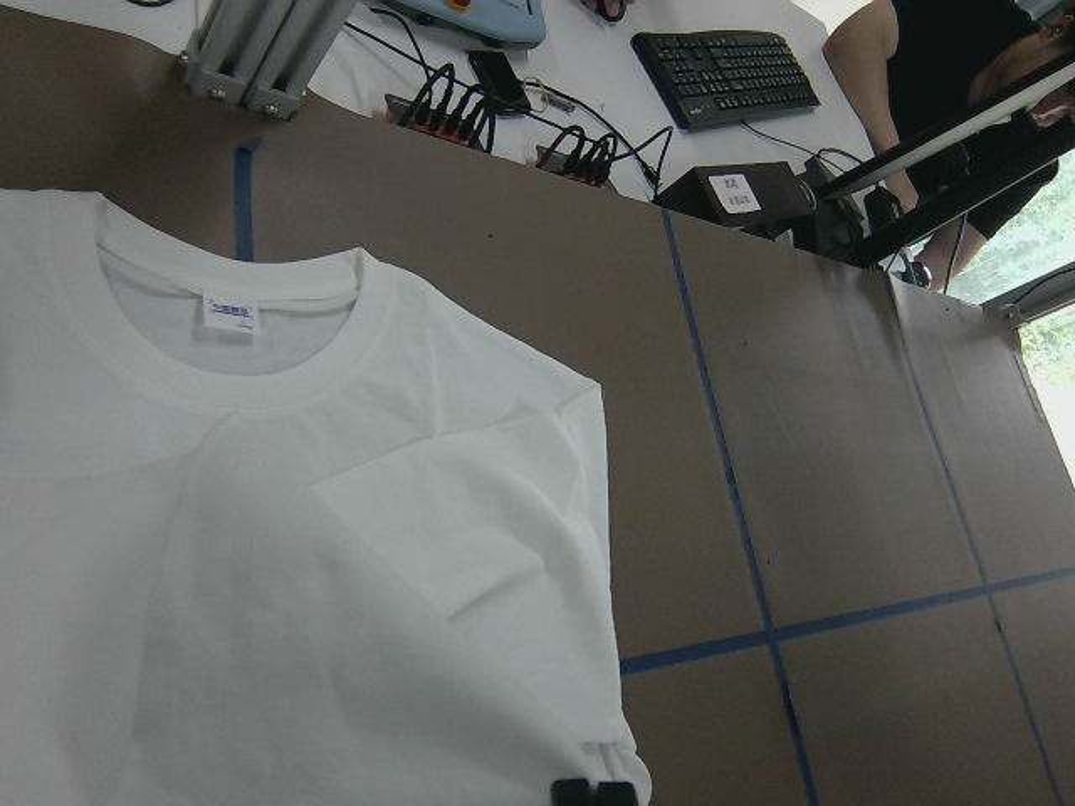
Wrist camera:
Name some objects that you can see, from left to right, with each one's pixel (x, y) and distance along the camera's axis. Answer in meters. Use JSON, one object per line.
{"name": "black power strip", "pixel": [398, 108], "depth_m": 0.695}
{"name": "black smartphone", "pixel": [494, 74], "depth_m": 0.820}
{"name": "black keyboard", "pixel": [714, 78], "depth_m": 1.113}
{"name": "black power adapter box", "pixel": [756, 198], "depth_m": 0.937}

